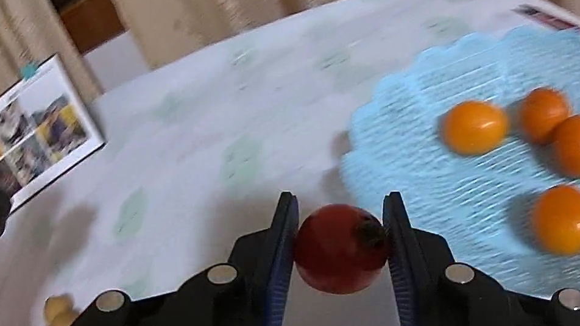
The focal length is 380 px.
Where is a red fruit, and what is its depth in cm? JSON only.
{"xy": [339, 245], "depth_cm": 10.1}
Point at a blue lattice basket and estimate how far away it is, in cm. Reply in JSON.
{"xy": [478, 201], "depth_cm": 21.9}
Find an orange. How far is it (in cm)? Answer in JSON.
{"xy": [566, 221], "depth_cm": 15.9}
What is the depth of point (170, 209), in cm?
30.0
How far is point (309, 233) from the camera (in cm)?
10.7
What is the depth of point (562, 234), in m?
0.16
